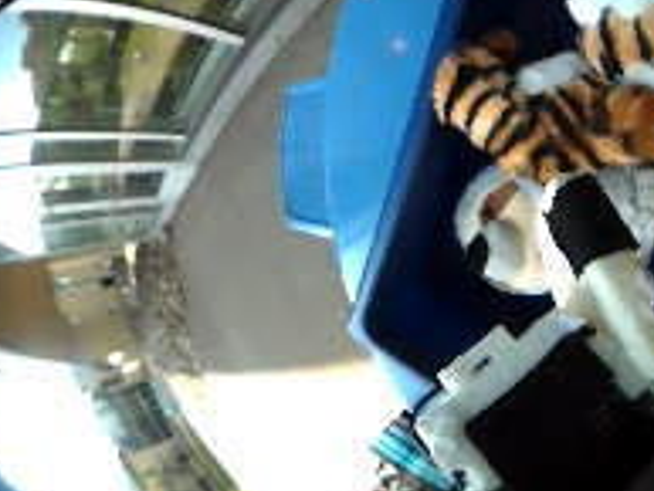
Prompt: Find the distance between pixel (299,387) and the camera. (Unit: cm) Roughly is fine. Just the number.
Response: 203

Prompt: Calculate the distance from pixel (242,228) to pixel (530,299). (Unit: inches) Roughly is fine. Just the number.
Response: 80

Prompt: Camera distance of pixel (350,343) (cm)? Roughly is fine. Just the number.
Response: 148

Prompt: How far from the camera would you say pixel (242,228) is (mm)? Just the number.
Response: 2023

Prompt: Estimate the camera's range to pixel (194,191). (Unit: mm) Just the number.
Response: 2651

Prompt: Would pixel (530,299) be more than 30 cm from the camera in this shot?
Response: No.

